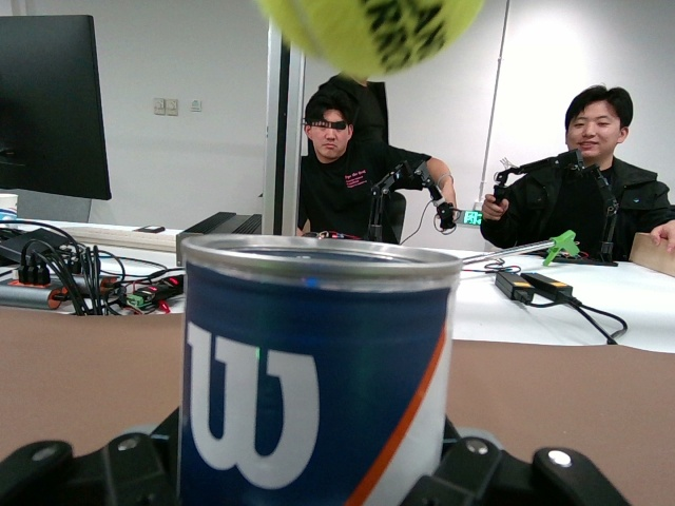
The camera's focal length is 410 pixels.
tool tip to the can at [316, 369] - 9.0 cm
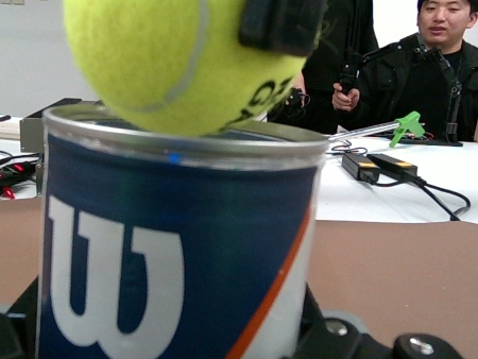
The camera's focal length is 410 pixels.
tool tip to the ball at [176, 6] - 12.4 cm
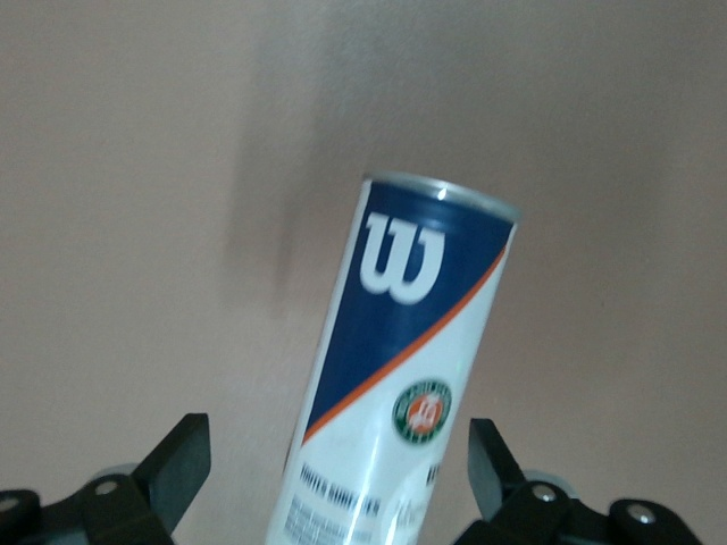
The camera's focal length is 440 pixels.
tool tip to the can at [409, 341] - 4.8 cm
